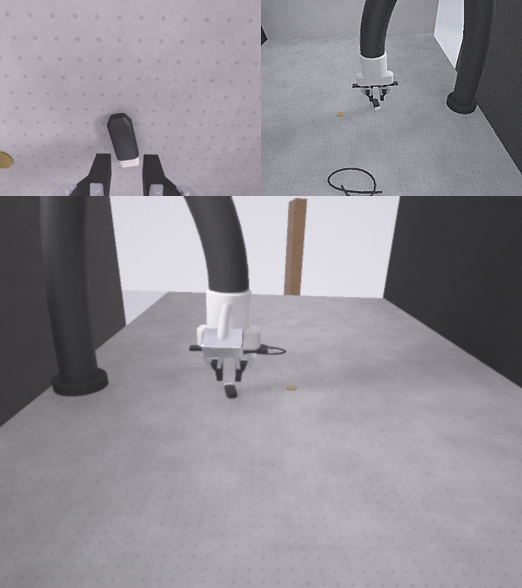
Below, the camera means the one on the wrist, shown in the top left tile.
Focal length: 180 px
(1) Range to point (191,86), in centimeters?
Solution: 12.8 centimeters
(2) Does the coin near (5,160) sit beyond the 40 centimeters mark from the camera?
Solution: No
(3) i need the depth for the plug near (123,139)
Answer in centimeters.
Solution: 13.8 centimeters
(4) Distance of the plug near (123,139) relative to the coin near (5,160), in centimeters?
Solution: 11.0 centimeters
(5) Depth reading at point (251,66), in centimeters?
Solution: 12.1 centimeters
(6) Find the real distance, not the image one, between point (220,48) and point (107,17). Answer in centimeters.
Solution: 7.2 centimeters
